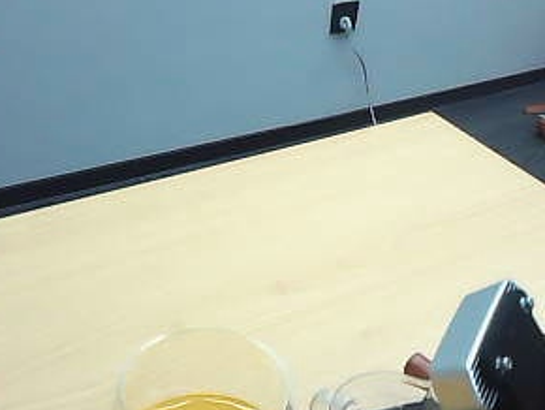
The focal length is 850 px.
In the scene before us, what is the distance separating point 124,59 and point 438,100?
1.172m

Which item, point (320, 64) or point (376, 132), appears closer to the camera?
point (376, 132)

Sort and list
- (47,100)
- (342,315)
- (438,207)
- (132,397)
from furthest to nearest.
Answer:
(47,100)
(438,207)
(342,315)
(132,397)

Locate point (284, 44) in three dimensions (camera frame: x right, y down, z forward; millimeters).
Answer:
(35, -440, 2363)

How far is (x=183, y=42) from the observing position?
7.160 feet

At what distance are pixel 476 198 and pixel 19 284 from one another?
1.429 ft

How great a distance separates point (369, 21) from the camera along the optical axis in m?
2.488

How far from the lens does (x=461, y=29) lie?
2735mm

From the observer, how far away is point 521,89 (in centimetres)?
304.1

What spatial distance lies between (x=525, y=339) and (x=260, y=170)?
0.516 metres

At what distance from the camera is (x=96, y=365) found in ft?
2.006

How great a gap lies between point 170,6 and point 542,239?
1502mm

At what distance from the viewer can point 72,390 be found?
0.591 m

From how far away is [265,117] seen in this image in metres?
2.475

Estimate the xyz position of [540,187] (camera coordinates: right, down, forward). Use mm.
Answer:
(279, -19, 870)

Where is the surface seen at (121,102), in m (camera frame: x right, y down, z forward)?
(-0.373, -0.254, 2.183)

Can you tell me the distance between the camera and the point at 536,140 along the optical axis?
8.896 ft

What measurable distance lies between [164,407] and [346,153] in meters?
0.589

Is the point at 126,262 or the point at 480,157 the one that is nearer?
the point at 126,262

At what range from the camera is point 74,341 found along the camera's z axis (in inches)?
24.84

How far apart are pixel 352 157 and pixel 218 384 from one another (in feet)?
1.849

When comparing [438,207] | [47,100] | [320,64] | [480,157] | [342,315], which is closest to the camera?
[342,315]

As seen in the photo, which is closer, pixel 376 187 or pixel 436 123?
pixel 376 187
